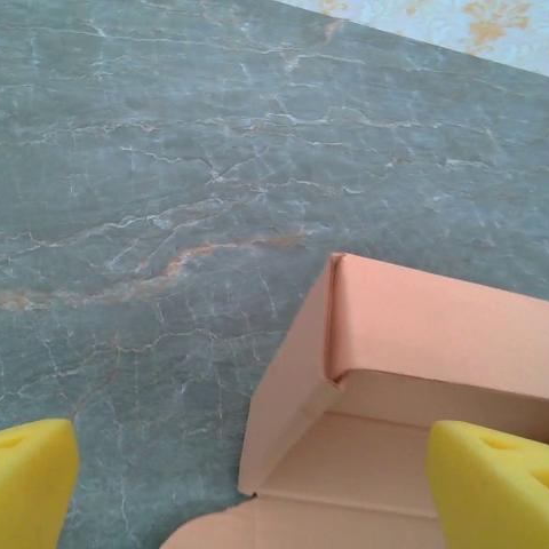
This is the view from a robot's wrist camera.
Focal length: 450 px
Which way should you move, and how far in each direction, so you point directly at the paper box seen at column 394, row 349 in mm?
=> Right by 34 mm; up by 10 mm.
In the direction the gripper is pointing, how far off is the paper box seen at column 394, row 349 in mm?
=> 19 mm.
